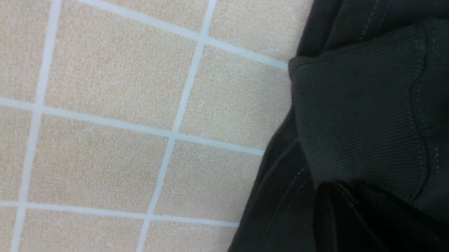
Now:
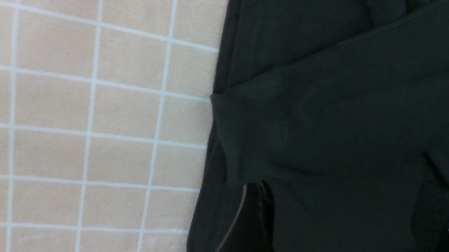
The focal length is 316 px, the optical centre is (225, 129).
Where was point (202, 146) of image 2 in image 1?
[255, 151]
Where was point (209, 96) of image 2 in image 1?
[289, 61]
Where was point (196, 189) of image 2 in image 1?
[232, 223]
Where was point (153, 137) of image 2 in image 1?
[169, 127]
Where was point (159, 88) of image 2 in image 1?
[196, 28]
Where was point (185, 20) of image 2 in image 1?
out of view
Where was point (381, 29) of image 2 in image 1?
out of view
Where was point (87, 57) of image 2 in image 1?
out of view
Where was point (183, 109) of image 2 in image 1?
[236, 79]
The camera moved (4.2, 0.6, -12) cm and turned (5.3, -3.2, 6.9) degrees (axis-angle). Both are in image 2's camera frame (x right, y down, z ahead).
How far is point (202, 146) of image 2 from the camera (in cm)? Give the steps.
Same point in image 1: (255, 151)
Lens distortion: small
Without the rotation = (255, 151) rotated by (-5.3, 3.2, -6.9) degrees = (278, 176)
Parallax in x = 278 − 202 = 76 px
Pixels from centre = 278 − 225 = 53 px
Depth = (focal length × move right − pixels from centre × move ahead) ÷ parallax = (316 × 4.2 − 53 × (-12)) ÷ 76 = (1327.2 − (-636)) ÷ 76 = 1963.2 ÷ 76 = 25.8 cm
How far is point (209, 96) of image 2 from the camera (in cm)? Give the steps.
Same point in image 1: (289, 61)
Lens distortion: small
Without the rotation = (289, 61) rotated by (-5.3, 3.2, -6.9) degrees = (299, 82)
Parallax in x = 299 − 209 = 90 px
Pixels from centre = 299 − 225 = 74 px
Depth = (focal length × move right − pixels from centre × move ahead) ÷ parallax = (316 × 4.2 − 74 × (-12)) ÷ 90 = (1327.2 − (-888)) ÷ 90 = 2215.2 ÷ 90 = 24.6 cm
